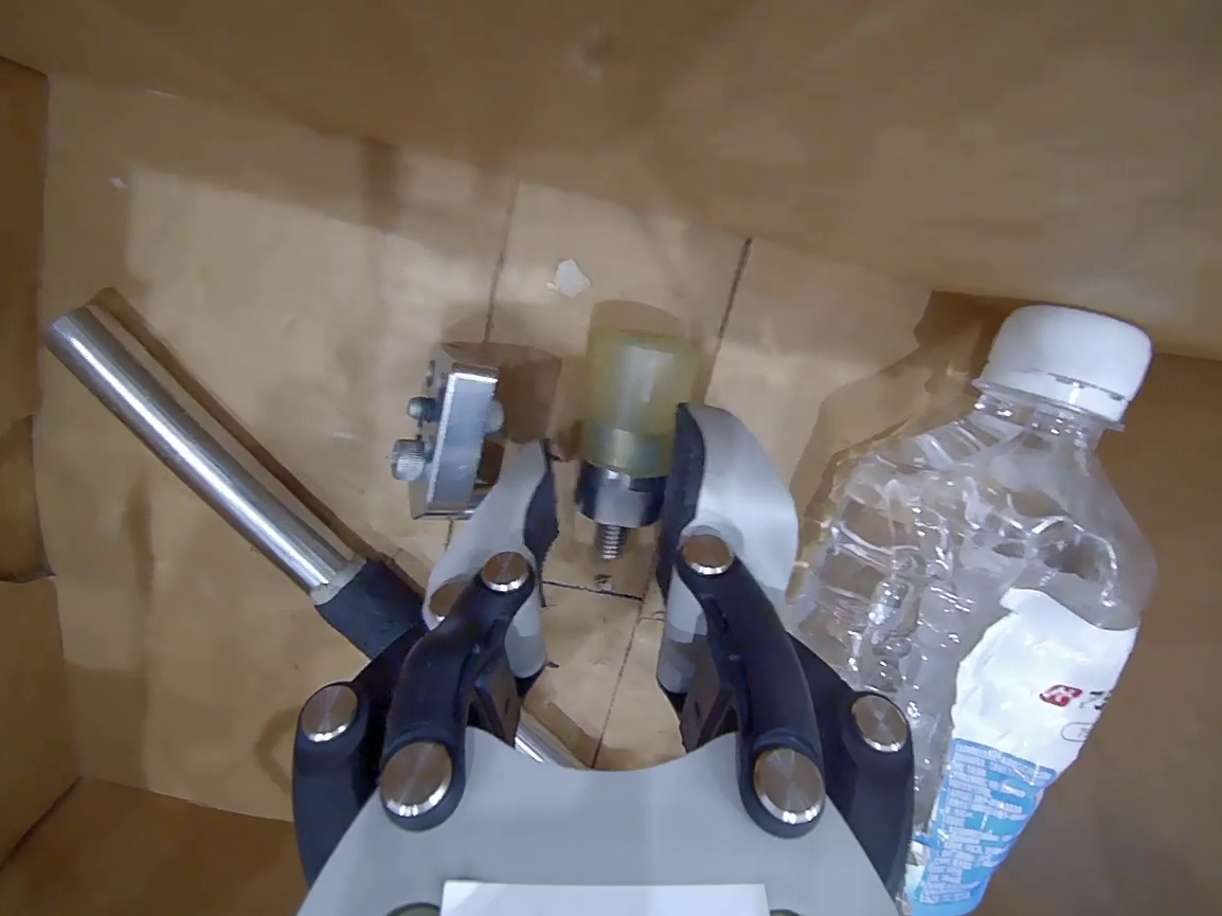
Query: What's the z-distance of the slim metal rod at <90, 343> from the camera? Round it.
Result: 11 centimetres.
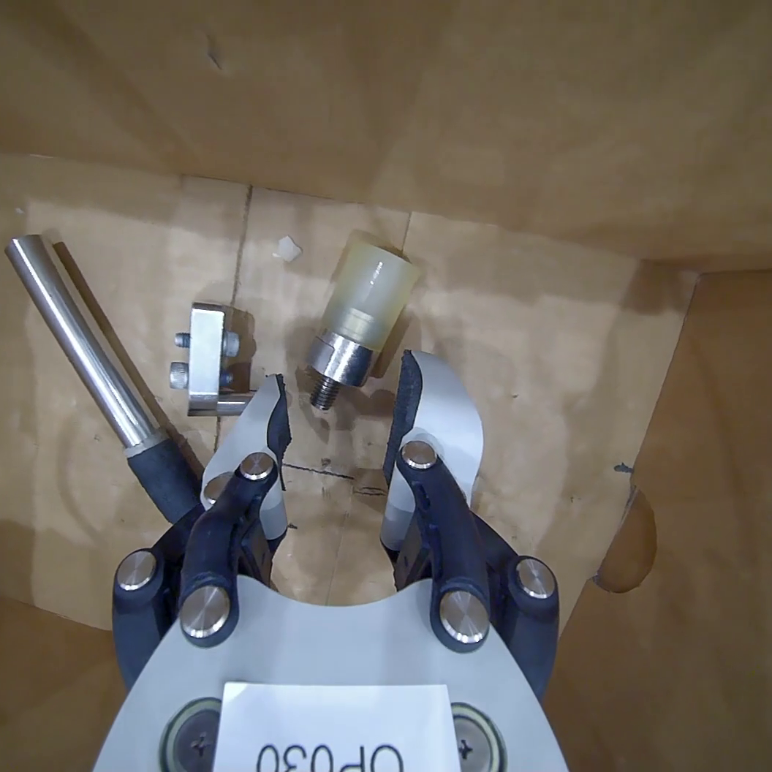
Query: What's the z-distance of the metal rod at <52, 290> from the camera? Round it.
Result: 13 centimetres.
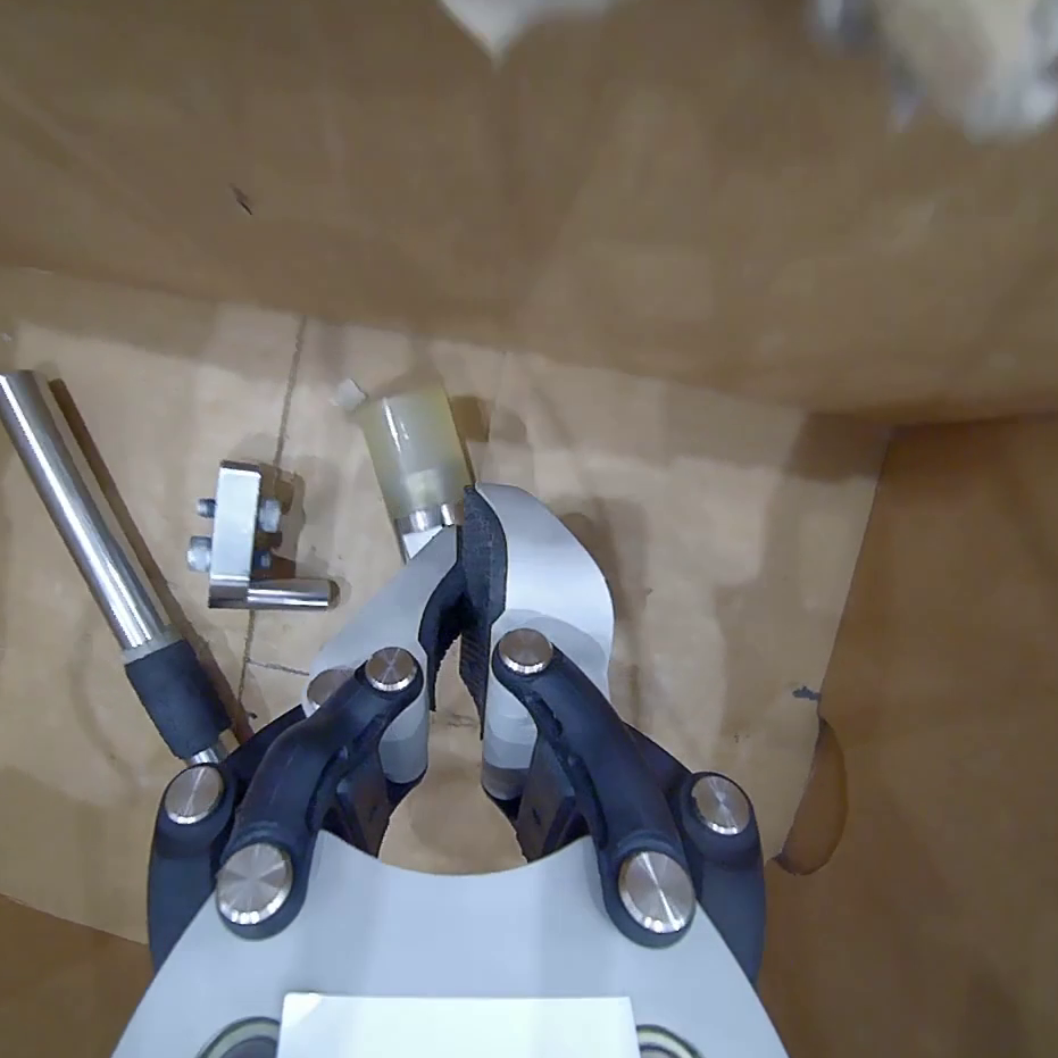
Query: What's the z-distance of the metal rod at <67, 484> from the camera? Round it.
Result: 16 centimetres.
